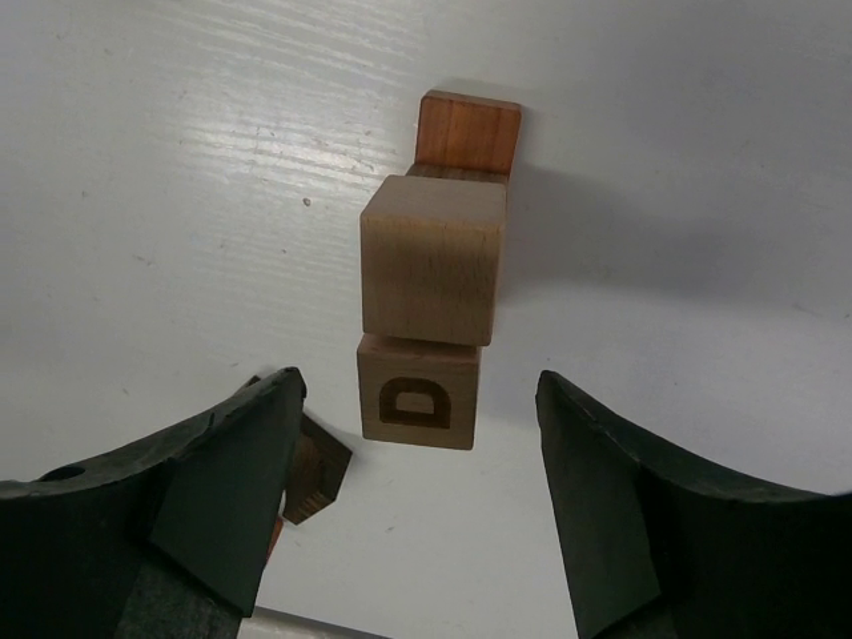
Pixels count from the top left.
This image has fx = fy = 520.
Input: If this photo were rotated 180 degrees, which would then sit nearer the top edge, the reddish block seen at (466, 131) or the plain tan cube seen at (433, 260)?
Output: the plain tan cube
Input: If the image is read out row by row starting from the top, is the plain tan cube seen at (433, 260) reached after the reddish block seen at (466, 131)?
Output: yes
